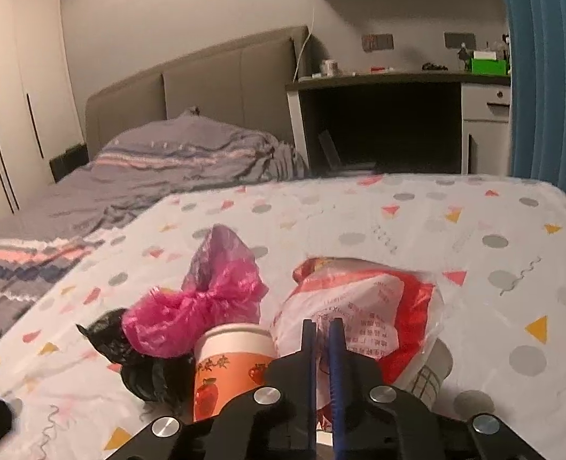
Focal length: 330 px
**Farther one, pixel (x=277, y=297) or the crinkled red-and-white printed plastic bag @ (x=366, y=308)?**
Pixel (x=277, y=297).

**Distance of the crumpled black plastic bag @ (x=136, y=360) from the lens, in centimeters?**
About 20 cm.

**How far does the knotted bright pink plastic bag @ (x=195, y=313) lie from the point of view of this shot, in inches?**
About 8 in.

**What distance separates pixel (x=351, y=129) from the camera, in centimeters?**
About 157 cm.

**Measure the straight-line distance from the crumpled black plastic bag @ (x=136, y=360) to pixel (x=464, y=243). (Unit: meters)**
About 0.35 m.

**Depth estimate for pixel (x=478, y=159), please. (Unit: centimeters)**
About 116 cm.

